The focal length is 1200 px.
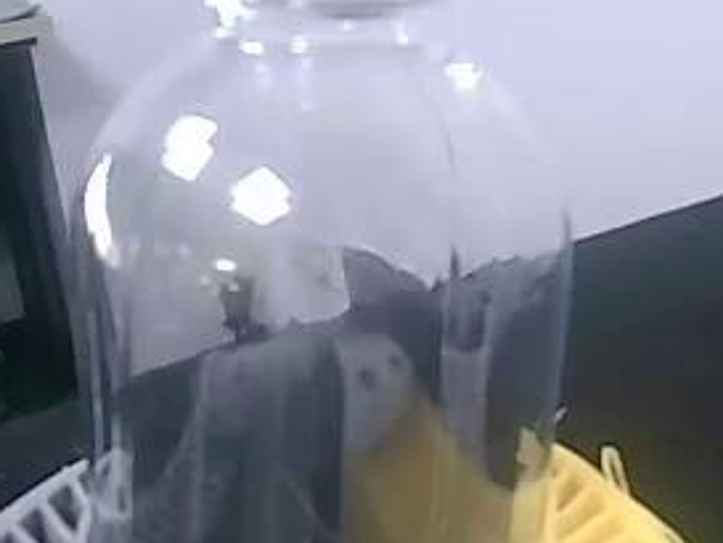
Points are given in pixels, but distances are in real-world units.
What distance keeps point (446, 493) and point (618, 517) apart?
0.023 m

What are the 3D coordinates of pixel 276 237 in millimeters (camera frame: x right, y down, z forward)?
(-6, -3, 91)

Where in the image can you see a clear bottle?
[324,321]

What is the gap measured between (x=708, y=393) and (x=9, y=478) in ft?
0.944

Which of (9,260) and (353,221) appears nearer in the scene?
(353,221)

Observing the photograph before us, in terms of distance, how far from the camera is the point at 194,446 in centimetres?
9.5

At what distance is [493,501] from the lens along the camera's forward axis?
10.0cm

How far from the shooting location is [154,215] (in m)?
0.094

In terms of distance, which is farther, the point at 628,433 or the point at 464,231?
the point at 628,433

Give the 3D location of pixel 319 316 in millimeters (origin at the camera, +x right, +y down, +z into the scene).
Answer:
(-3, 3, 92)

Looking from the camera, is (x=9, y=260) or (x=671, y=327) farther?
(x=9, y=260)

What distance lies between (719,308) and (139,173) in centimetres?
52.2

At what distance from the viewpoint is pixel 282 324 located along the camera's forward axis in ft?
0.302

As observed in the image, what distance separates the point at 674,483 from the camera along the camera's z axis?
1.443 ft

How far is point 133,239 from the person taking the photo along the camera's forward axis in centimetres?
9.5

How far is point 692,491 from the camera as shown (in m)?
0.435

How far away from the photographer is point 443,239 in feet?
0.307
